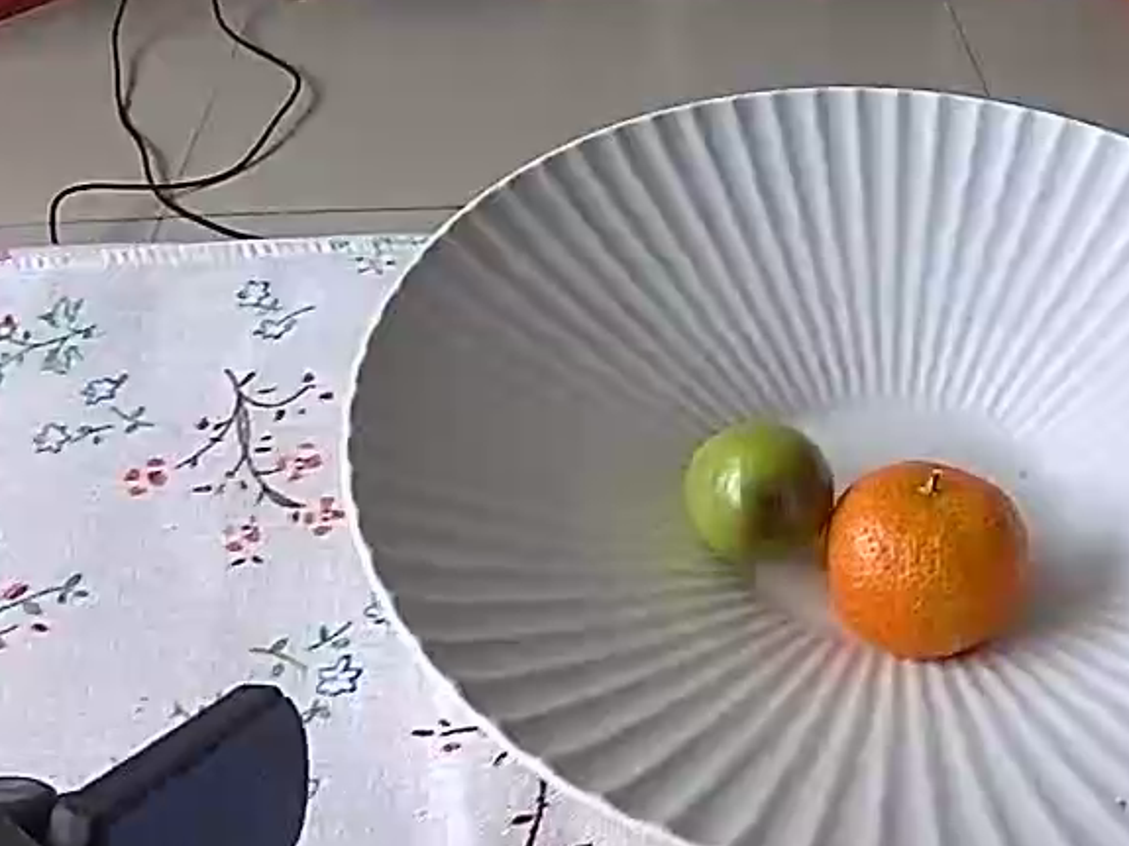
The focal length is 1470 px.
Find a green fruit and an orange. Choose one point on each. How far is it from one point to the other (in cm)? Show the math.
Green fruit: pixel (754, 487), depth ≈ 25.9 cm
Orange: pixel (927, 560), depth ≈ 24.8 cm
Offset across the image ≈ 3.2 cm
Depth offset = 25.9 - 24.8 = 1.1 cm
Distance = √(offset across the image² + depth offset²) = √(3.2² + 1.1²) = 3.4 cm
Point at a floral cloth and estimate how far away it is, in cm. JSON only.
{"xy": [44, 527], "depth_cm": 28.7}
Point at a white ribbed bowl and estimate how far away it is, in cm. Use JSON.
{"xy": [908, 252], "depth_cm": 32.9}
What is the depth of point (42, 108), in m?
1.023
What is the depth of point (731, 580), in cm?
27.4
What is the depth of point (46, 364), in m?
0.327
